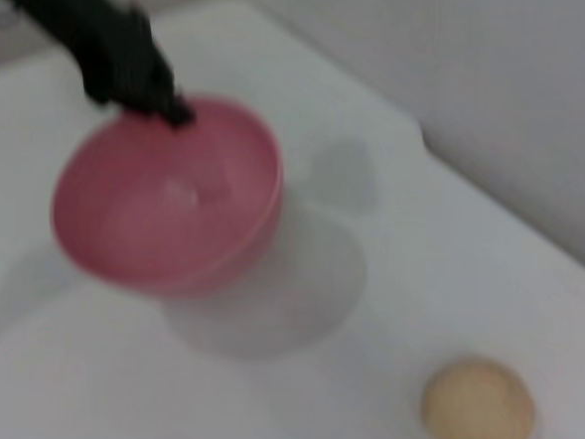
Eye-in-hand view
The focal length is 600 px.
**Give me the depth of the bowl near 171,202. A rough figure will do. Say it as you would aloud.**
four hundred thirty-seven millimetres

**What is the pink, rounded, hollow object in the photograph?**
The pink, rounded, hollow object is a bowl.

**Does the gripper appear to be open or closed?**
Closed, gripping a rim

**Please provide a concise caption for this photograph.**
A black gripper holds a pink bowl above a white surface, with a round beige object nearby.

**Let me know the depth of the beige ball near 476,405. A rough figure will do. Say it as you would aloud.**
three hundred thirty millimetres

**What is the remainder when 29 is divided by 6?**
The remainder when 29 is divided by 6 is 5.

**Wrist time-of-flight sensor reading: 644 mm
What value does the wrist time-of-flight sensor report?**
644 mm

